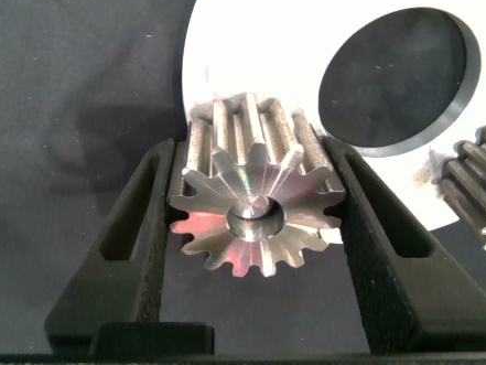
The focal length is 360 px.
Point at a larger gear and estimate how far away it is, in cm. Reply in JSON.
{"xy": [260, 186], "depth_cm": 9.7}
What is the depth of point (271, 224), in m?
0.109
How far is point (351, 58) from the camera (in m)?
0.115
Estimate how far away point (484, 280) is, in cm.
17.8
